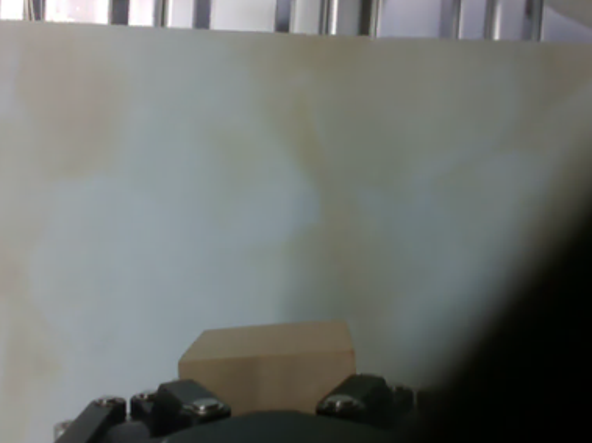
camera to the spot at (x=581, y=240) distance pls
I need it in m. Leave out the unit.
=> 0.349
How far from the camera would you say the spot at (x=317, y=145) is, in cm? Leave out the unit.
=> 34.1
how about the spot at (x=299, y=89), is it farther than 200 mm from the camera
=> yes
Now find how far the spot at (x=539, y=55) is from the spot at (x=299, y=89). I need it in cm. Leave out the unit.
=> 11.8
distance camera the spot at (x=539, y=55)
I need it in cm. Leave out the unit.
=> 34.1
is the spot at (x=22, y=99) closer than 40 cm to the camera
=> yes
